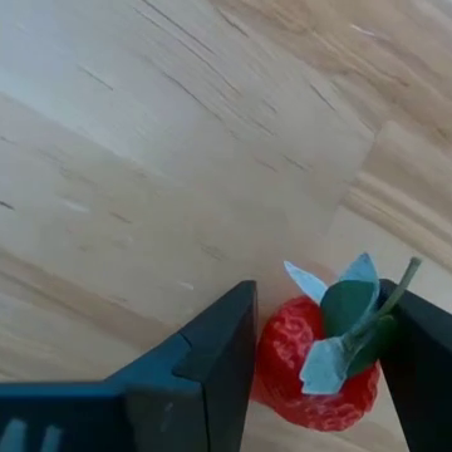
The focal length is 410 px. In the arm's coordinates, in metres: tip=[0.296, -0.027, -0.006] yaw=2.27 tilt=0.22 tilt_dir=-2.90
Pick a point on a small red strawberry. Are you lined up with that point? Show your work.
Small red strawberry: at (310, 364)
Going straight down, the gripper lands at: (320, 298)
Gap right in the picture ≈ -0.006 m
Gap up in the picture ≈ -0.010 m
Picture right, in the arm's axes = (cos(yaw), sin(yaw)) = (cos(2.27), sin(2.27)) = (-0.644, 0.765)
Picture up, in the arm's axes = (-sin(yaw), cos(yaw)) = (-0.765, -0.644)
Move = gap right × picture right + gap up × picture up = -0.006 × (-0.644, 0.765) + (-0.010) × (-0.765, -0.644) = (0.012, 0.002) m
Goal = tip + move = (0.296, -0.027) + (0.012, 0.002) = (0.308, -0.025) m
Length of the move = √(0.012² + 0.002²) = 0.012 m
Lined up (within 0.02 m)? 0.012 < 0.02, so yes
